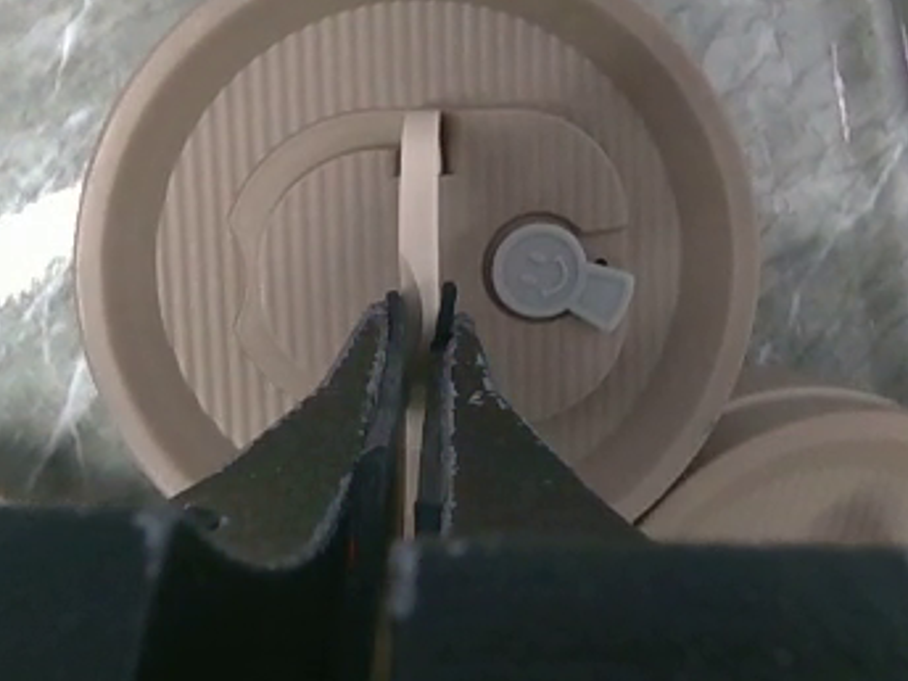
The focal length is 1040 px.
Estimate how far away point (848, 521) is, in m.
0.196
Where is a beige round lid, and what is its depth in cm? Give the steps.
Position in the image: (238, 230)
Opposite edges: (85, 197), (754, 231)
Span in the image = √((754 − 85)² + (231 − 197)²) = 670 px
True span ≈ 11.1 cm
Depth = focal length × true span ÷ span in the image = 1040 × 11.1 ÷ 670 = 17.2 cm
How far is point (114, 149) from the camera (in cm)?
16.2
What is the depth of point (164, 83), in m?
0.162
